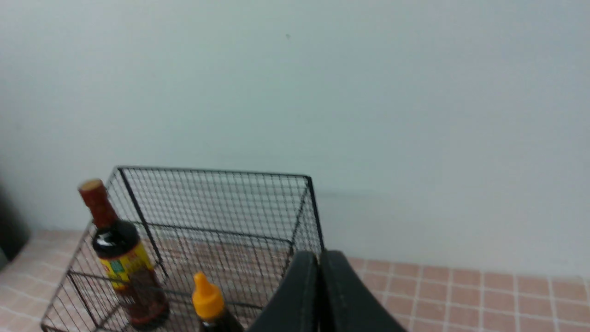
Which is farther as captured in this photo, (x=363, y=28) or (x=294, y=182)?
(x=294, y=182)

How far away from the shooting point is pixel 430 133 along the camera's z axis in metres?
0.606

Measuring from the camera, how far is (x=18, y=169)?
99.9 centimetres

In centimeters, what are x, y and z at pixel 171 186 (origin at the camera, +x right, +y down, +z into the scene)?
(-26.0, 2.6, 82.0)

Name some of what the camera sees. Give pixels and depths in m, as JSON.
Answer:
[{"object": "rack", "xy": [212, 172], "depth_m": 0.778}]

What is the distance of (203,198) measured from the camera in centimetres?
81.0

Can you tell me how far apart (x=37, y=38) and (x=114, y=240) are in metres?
0.431

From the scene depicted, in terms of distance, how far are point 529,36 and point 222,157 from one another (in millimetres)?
512

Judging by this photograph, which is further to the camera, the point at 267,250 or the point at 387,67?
the point at 267,250

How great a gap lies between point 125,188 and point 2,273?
37.0 cm

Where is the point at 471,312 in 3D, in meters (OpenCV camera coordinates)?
(0.248, 0.206, 0.621)

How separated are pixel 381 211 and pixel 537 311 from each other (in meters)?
0.265

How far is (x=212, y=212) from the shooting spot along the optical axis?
82.1 centimetres

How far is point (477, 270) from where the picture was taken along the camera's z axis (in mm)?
692

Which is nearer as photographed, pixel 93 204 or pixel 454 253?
pixel 93 204

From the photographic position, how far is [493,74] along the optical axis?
53.2cm

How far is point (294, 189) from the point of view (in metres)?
0.730

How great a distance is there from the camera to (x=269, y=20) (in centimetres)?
60.0
